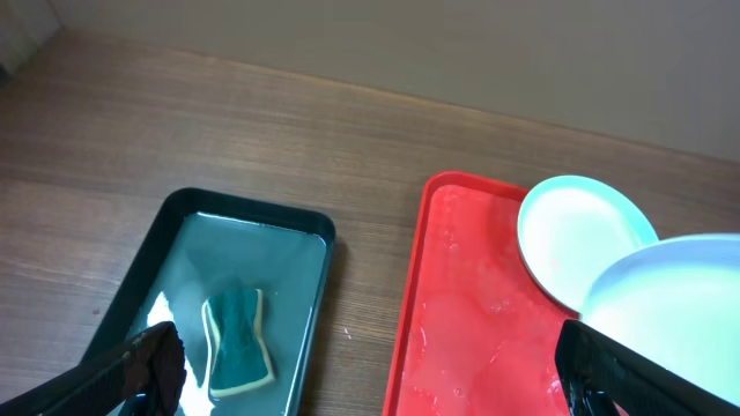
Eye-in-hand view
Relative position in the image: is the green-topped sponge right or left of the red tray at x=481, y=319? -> left
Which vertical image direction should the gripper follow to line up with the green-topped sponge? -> down
